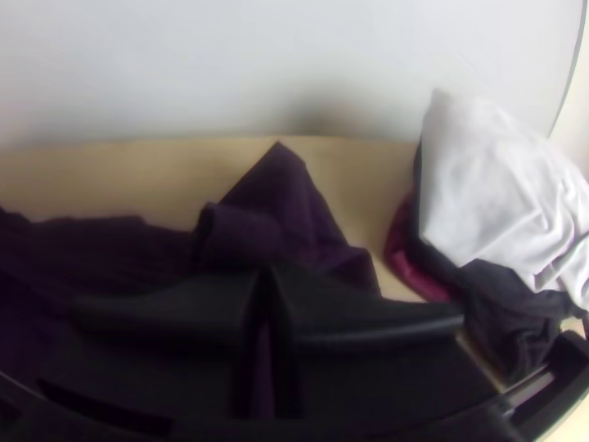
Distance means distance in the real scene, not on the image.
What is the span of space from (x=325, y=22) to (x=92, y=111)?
0.49 m

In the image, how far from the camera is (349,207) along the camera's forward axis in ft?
0.97

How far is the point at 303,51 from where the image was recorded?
0.39 m

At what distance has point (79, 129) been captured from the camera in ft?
1.56

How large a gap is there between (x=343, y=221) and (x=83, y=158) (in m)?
0.40

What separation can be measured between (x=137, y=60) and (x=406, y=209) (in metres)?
0.48

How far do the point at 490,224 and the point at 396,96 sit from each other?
0.35 metres

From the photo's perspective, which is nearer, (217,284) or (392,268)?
(217,284)

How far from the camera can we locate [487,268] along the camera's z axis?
0.19m

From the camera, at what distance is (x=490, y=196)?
0.625ft

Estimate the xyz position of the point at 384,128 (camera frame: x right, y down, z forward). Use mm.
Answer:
(175, -172, 501)

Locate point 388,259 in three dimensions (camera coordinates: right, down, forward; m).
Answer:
(0.086, 0.036, 0.247)

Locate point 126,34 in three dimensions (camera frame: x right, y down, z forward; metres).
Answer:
(-0.283, -0.312, 0.335)

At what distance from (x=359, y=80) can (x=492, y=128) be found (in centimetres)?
27.8

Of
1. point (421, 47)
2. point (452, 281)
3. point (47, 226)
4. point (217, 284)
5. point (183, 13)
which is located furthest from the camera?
point (421, 47)

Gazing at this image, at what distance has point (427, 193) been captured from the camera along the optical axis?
212 mm

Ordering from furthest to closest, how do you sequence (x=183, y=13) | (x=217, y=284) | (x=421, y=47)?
(x=421, y=47), (x=183, y=13), (x=217, y=284)

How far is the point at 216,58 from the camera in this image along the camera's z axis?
0.39 meters

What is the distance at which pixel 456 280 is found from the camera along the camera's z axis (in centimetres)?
20.2

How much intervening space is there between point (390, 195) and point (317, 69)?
0.828 ft

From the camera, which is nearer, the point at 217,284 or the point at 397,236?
the point at 217,284

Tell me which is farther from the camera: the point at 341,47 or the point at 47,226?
the point at 341,47

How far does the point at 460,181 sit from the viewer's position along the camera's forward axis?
201mm
